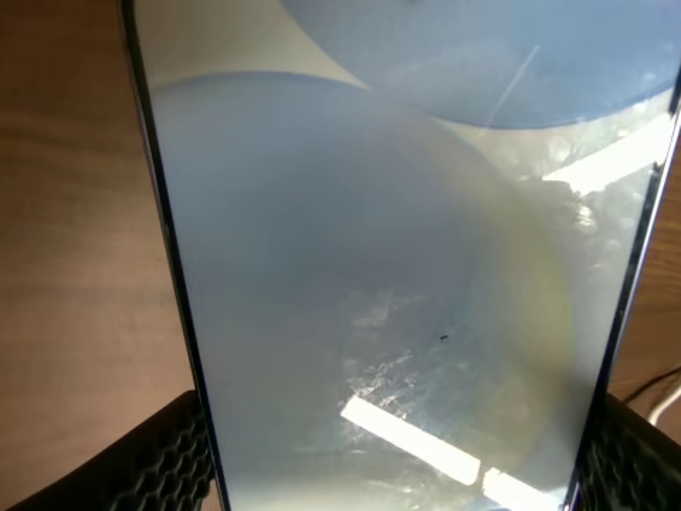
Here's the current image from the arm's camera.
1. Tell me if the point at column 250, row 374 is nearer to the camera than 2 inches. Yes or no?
no
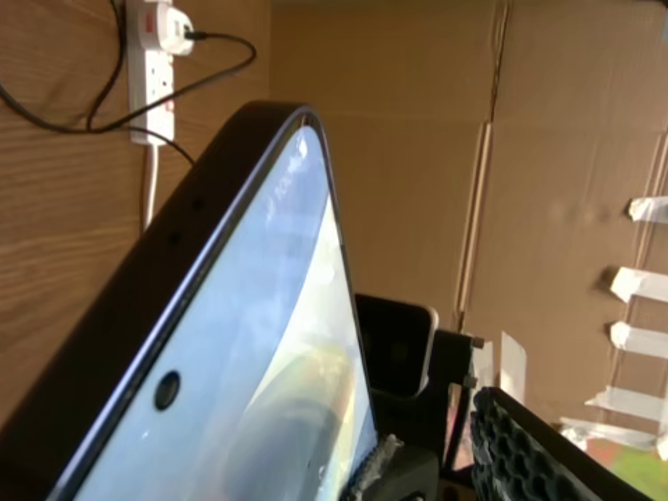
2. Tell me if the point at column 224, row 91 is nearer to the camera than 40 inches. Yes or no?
yes
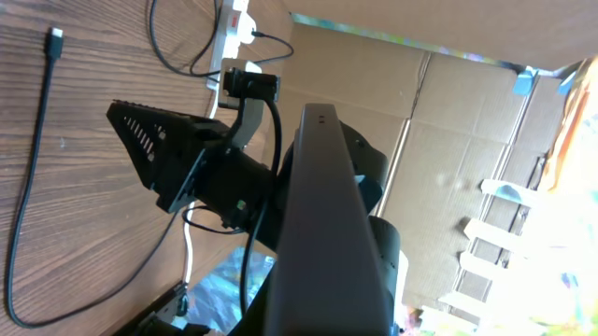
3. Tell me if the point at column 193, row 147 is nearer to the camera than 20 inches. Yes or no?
yes
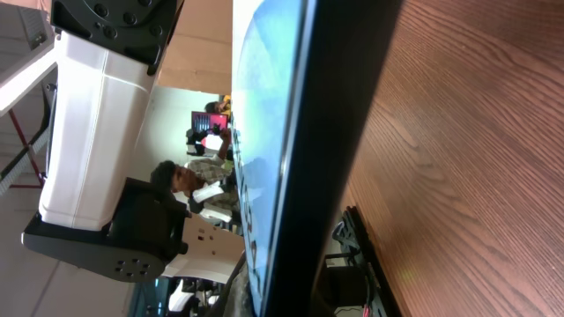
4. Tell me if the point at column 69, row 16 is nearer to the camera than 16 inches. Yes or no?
yes
